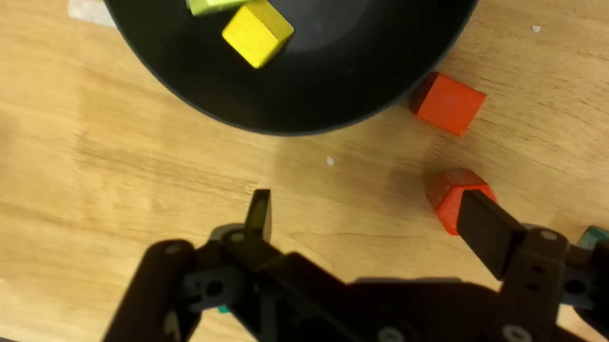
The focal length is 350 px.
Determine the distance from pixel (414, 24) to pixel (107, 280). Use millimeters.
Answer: About 303 millimetres, straight-line.
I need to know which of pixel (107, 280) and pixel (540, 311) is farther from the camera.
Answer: Pixel (107, 280) is further.
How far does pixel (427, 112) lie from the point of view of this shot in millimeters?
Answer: 209 millimetres or so.
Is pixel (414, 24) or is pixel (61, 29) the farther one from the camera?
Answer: It would be pixel (61, 29).
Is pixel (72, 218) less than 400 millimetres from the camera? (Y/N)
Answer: Y
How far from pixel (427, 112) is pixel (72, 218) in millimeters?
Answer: I'd say 276 millimetres.
